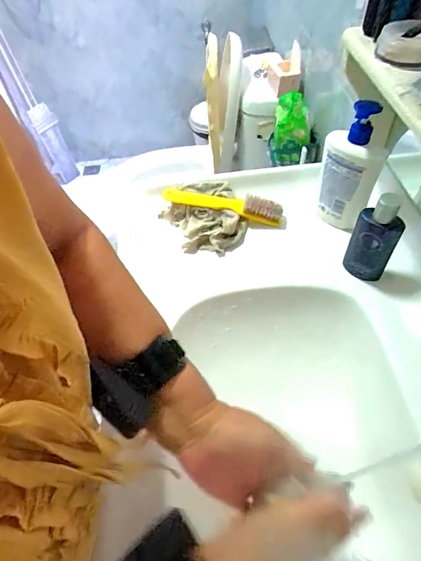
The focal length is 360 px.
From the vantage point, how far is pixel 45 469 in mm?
186

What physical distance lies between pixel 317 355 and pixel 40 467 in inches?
17.35

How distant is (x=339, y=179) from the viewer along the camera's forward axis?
0.545 m

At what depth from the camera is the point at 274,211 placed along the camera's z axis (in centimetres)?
60.2

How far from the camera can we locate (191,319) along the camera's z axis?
1.831ft

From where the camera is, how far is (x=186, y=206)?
63.2cm

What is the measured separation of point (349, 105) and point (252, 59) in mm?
535

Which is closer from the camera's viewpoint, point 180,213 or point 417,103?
point 417,103

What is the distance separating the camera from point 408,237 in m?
0.489

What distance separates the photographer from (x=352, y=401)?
0.520 metres

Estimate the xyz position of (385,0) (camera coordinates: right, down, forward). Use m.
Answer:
(0.198, -0.317, 0.412)

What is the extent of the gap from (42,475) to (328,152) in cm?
52.1

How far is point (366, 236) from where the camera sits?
0.496 meters

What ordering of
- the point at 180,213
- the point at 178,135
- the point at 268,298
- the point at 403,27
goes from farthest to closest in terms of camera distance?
the point at 178,135
the point at 180,213
the point at 268,298
the point at 403,27

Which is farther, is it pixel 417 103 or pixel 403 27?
pixel 403 27

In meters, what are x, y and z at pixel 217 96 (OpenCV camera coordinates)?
(0.020, -0.556, 1.095)

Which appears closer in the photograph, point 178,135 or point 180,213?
point 180,213

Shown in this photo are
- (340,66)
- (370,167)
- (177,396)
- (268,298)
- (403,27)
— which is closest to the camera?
(177,396)

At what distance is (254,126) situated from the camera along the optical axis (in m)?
1.157

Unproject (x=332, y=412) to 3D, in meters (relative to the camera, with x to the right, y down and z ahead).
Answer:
(0.177, 0.192, 0.527)

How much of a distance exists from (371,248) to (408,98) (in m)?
0.207

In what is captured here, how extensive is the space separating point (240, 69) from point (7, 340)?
1.321 meters

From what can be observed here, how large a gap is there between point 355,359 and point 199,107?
167.3 centimetres
